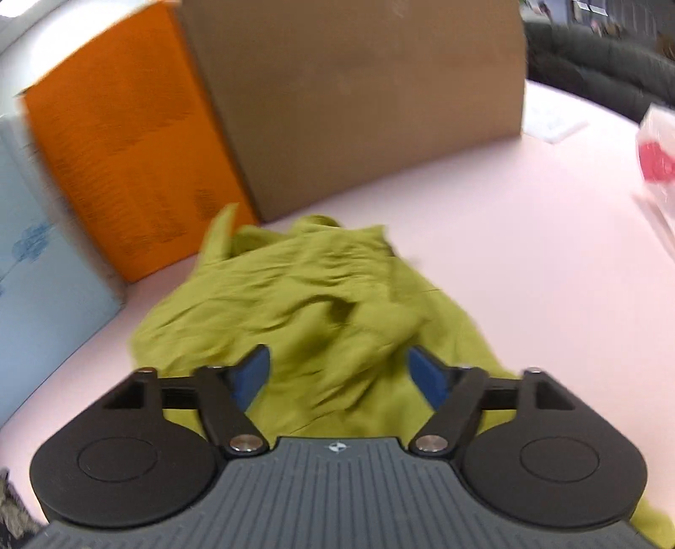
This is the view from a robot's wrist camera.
Looking through the camera, the spot at pixel (319, 126) is about 30.6 cm away.
The distance between the lens and the orange box near (118, 148) is 23.7 cm.
Seen from the camera, the brown cardboard box near (359, 97) lies at a depth of 29.7 cm.
Along the camera's viewing axis, the pink table near (527, 254) is 25.8 cm out.
The camera is separated from the spot at pixel (322, 114) by 29.8 cm.
